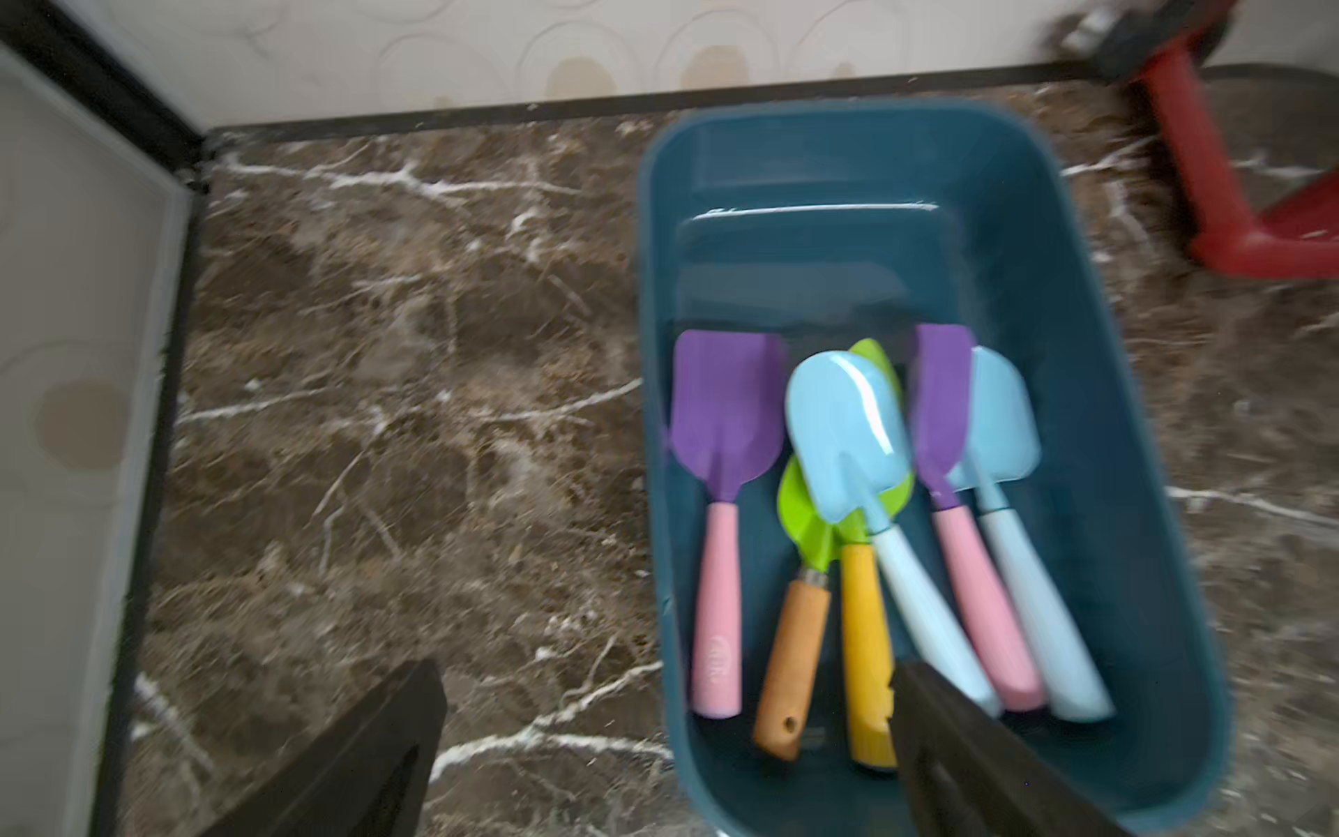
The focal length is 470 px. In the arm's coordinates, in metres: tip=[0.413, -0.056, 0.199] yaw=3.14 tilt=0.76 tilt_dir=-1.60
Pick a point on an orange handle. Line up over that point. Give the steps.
Orange handle: pixel (792, 664)
Going straight down, the gripper lands at: (660, 621)
Gap right in the image ≈ 0.071 m
Gap up in the image ≈ -0.025 m
Image right, in the arm's axes = (cos(yaw), sin(yaw)) = (cos(3.14), sin(3.14)) = (-1.000, 0.002)
Image up, in the arm's axes = (-sin(yaw), cos(yaw)) = (-0.002, -1.000)
Move = gap right × image right + gap up × image up = 0.071 × (-1.000, 0.002) + (-0.025) × (-0.002, -1.000) = (-0.071, 0.025) m
New position = tip + move = (0.413, -0.056) + (-0.071, 0.025) = (0.342, -0.031) m
Length of the move = √((-0.071)² + 0.025²) = 0.075 m
Lined up to begin with (within 0.02 m)? 0.075 ≥ 0.02, so no
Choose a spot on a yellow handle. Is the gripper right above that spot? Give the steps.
Yellow handle: pixel (867, 646)
Going straight down, the gripper lands at: (660, 621)
Gap right in the image ≈ 0.109 m
Gap up in the image ≈ -0.017 m
Image right, in the arm's axes = (cos(yaw), sin(yaw)) = (cos(3.14), sin(3.14)) = (-1.000, 0.002)
Image up, in the arm's axes = (-sin(yaw), cos(yaw)) = (-0.002, -1.000)
Move = gap right × image right + gap up × image up = 0.109 × (-1.000, 0.002) + (-0.017) × (-0.002, -1.000) = (-0.109, 0.017) m
New position = tip + move = (0.413, -0.056) + (-0.109, 0.017) = (0.304, -0.039) m
Length of the move = √((-0.109)² + 0.017²) = 0.110 m
Lined up (within 0.02 m)? 0.110 ≥ 0.02, so no
